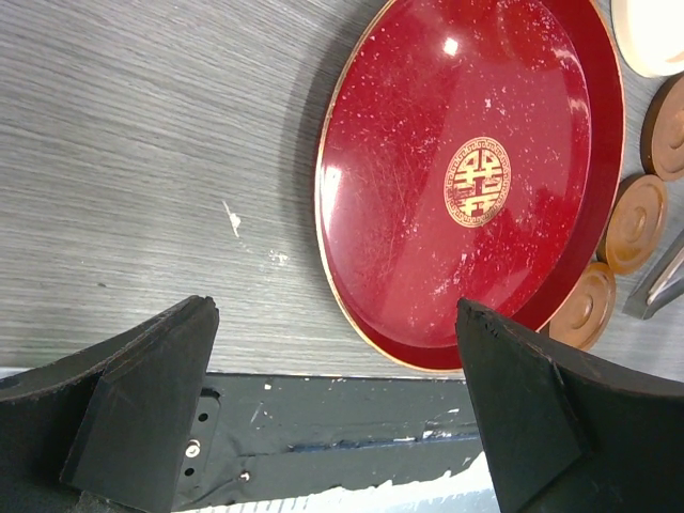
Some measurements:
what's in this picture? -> a shiny round tray with a raised rim sits on a grey wood-grain surface, with a few brown round pieces and a pale one along the right side and two dark gripper fingers in front.
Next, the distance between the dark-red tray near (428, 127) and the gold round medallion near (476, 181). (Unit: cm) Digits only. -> 6.4
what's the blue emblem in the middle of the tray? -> the emblem is actually gold, a round design with a symbol inside a patterned border.
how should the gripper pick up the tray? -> pinch it by the raised rim on the open left side, and keep it level as it lifts.
